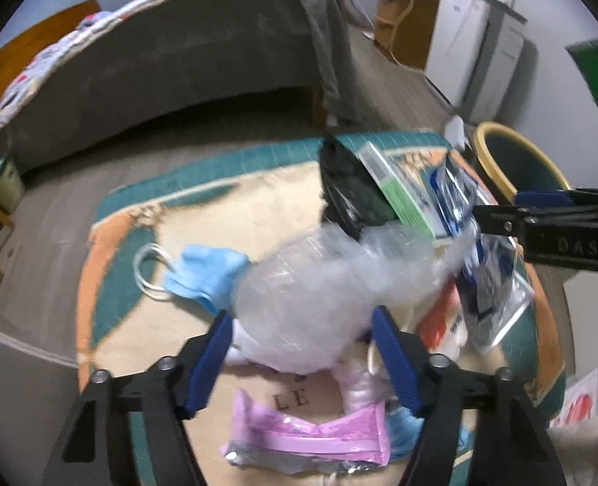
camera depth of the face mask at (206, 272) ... 7.2 inches
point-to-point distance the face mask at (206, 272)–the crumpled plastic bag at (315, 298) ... 4.3 inches
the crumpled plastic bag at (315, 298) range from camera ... 4.2 inches
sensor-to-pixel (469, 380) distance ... 2.3 inches
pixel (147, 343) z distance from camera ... 6.9 inches
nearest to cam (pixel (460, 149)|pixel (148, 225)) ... pixel (148, 225)
